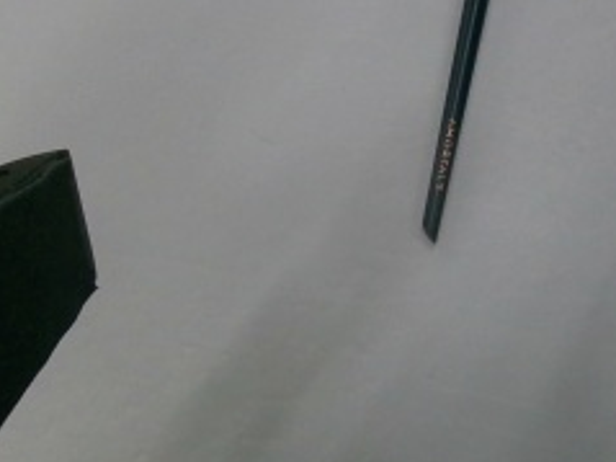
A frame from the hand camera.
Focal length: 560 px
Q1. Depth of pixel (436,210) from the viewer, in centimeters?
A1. 17.0 cm

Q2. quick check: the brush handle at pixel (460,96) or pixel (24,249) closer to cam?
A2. Pixel (24,249)

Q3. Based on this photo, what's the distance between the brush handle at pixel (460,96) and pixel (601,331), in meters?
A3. 0.084 m

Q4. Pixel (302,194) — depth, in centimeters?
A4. 17.6 cm

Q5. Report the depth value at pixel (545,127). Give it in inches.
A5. 6.9 in

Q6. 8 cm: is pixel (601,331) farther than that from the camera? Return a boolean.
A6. True

